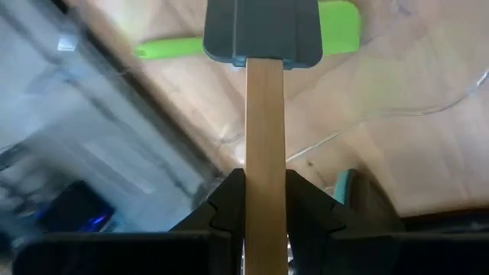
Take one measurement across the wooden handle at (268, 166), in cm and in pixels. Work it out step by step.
True size ≈ 1.4 cm
Edge pixels: (245, 166), (285, 166)
Size in pixels = 285 - 245 = 40 px
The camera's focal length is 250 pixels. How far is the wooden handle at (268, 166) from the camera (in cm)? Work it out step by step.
Depth = focal length × true size / size in pixels = 250 × 1.4 / 40 = 8.8 cm
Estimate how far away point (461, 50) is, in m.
0.179
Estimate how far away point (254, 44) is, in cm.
9.8
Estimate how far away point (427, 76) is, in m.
0.196
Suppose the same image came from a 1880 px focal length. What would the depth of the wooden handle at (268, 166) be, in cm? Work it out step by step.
Depth = focal length × true size / size in pixels = 1880 × 1.4 / 40 = 65.8 cm
